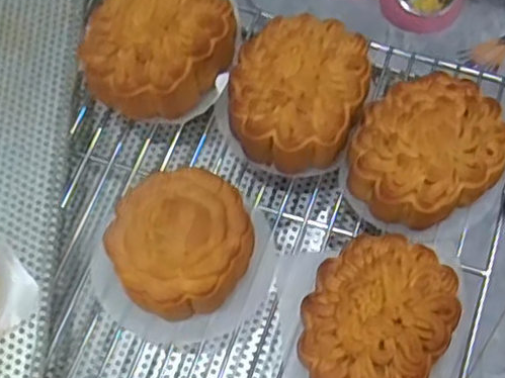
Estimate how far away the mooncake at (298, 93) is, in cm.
36.7
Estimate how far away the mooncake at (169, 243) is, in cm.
34.0
